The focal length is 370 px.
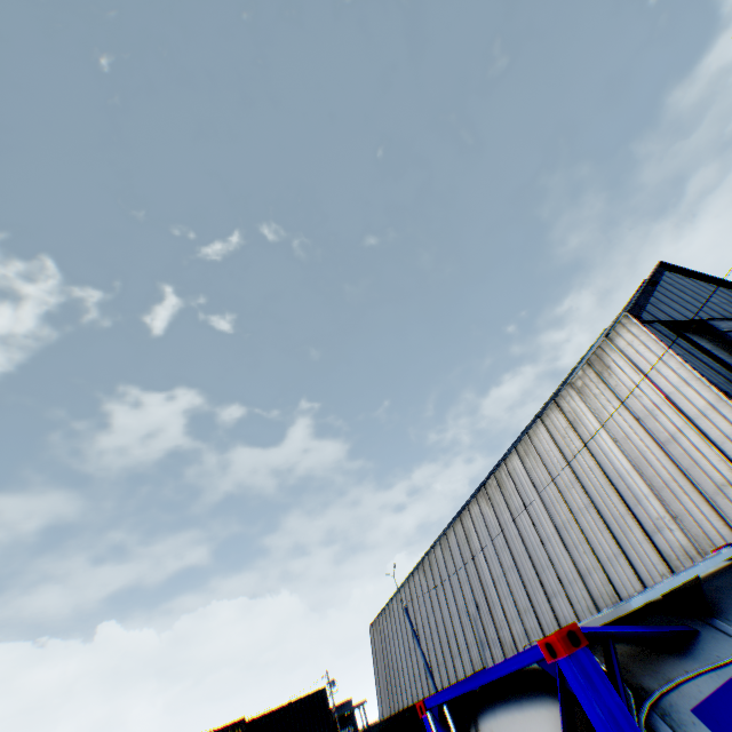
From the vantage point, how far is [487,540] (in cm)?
2445

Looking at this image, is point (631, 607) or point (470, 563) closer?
point (631, 607)

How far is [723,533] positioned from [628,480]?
3471 mm

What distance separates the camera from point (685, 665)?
2834mm

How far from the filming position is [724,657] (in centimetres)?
289

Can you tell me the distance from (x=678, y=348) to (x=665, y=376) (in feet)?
7.25

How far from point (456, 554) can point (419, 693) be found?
585 inches

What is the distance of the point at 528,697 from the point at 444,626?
103 ft

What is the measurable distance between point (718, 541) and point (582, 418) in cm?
673

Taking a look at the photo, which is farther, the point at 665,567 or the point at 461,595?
the point at 461,595

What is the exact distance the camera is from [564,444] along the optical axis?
18953mm

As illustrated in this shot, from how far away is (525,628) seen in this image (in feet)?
66.9

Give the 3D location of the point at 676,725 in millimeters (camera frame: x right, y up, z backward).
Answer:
(2066, -2394, -2436)

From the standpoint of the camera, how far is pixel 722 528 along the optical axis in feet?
40.1

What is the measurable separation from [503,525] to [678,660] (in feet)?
73.6

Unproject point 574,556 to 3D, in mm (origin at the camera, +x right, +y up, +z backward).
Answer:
(10105, -9219, -17719)

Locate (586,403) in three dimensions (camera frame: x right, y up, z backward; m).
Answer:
(10.76, -1.82, -17.89)

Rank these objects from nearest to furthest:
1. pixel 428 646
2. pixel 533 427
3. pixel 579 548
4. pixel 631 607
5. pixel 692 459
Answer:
pixel 631 607
pixel 692 459
pixel 579 548
pixel 533 427
pixel 428 646

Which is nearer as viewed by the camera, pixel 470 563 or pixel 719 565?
pixel 719 565

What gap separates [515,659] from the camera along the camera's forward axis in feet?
9.43

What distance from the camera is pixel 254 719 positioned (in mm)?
24141

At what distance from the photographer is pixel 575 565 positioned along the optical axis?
693 inches

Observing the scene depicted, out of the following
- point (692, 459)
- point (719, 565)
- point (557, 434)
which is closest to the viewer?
point (719, 565)
